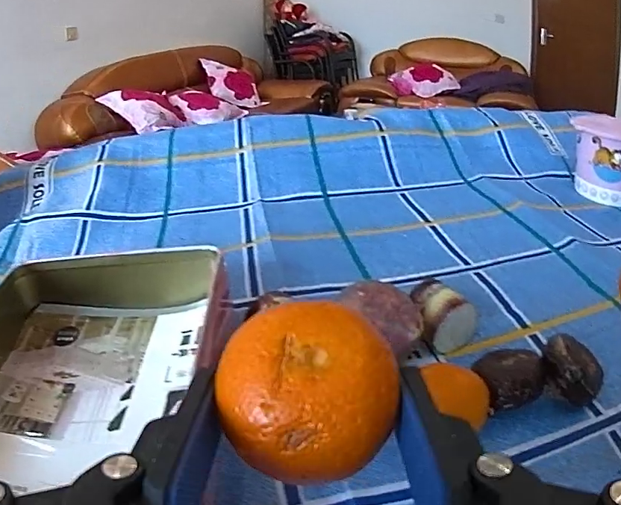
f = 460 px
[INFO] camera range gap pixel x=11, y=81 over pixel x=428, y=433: 75.2 inches
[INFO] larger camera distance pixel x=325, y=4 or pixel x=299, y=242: pixel x=325, y=4
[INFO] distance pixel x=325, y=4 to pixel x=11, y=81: 121.9 inches
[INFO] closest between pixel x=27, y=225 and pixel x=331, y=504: pixel x=331, y=504
